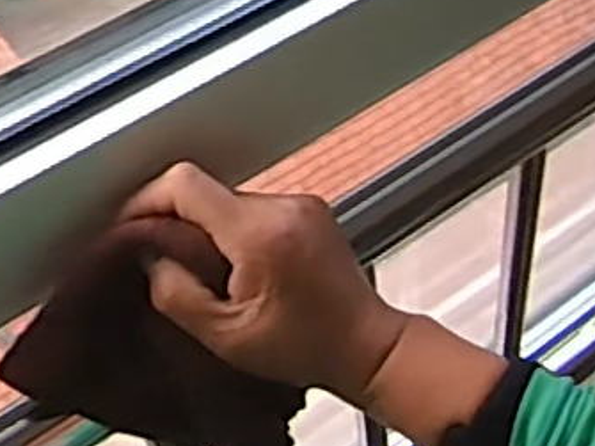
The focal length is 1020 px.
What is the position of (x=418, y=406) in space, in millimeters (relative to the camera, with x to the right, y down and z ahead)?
(54, 82, 452)

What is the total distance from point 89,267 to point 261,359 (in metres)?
0.083

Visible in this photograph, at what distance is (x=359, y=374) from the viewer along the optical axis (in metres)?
0.458

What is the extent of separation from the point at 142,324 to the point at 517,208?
0.273 meters

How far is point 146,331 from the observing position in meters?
0.453

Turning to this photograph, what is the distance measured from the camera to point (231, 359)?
0.453 metres

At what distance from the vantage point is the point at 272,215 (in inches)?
17.42

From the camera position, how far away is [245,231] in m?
0.434

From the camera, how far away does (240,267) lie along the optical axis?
0.437 meters

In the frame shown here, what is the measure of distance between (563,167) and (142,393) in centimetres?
66.3

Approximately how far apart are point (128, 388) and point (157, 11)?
0.175 meters

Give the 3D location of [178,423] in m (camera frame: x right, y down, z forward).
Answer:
(-0.054, 0.091, 0.467)

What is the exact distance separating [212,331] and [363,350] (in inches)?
2.63

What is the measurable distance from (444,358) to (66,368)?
165mm

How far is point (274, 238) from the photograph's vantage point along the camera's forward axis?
1.424ft

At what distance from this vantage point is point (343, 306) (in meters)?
0.451

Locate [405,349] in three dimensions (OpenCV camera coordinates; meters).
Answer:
(0.049, 0.057, 0.459)

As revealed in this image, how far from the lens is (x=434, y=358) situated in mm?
459
